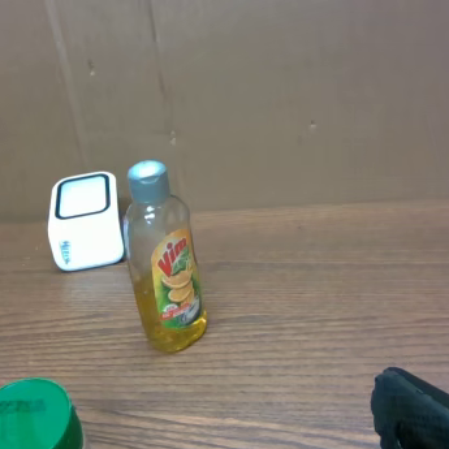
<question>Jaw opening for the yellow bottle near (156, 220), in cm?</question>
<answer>approx. 5.5 cm</answer>
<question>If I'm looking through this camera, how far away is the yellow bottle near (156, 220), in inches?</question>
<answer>approx. 13.0 in</answer>
